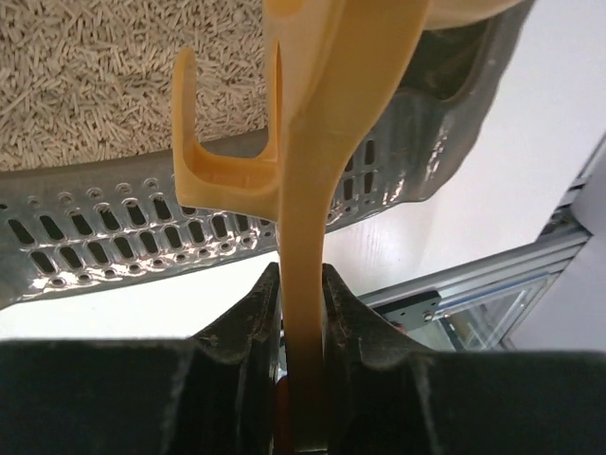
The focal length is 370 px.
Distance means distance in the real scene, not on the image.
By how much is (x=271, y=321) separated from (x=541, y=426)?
6.9cm

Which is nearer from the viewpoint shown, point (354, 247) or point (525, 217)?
point (354, 247)

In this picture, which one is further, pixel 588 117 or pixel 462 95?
pixel 588 117

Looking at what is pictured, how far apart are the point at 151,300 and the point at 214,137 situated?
0.550 ft

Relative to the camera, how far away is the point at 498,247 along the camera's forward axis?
41.7 centimetres

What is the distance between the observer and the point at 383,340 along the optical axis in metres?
0.080

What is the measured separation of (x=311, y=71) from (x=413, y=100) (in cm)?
9.0

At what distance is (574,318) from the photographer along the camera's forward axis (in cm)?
51.7

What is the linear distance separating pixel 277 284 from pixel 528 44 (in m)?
0.233

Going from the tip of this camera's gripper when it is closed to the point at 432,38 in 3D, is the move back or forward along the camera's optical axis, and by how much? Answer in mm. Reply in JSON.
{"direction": "forward", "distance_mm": 25}

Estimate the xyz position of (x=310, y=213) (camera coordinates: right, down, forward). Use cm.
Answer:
(0.1, -0.3, 8.9)

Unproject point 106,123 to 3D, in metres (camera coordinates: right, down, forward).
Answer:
(-0.088, -0.046, 0.162)

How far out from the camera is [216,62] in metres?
0.165

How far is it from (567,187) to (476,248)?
0.352 feet

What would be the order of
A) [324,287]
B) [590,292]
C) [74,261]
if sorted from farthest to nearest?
[590,292], [74,261], [324,287]

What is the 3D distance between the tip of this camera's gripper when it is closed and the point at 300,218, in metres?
0.063

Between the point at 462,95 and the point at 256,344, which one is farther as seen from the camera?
the point at 462,95

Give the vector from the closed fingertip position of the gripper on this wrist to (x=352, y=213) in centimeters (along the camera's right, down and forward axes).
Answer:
(2.5, -2.3, 3.1)

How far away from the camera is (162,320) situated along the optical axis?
1.039 feet

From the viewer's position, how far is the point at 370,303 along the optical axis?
0.415 m

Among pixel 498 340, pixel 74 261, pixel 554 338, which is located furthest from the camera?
pixel 498 340

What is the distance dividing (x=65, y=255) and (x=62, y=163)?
0.044 m

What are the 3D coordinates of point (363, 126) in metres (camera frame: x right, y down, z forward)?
(0.012, -0.021, 0.077)

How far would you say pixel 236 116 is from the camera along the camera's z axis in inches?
7.20

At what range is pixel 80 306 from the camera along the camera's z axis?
273mm

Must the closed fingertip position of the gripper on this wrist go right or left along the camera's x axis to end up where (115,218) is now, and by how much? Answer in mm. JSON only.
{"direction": "left", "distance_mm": 73}

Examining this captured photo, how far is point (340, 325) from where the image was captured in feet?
0.293
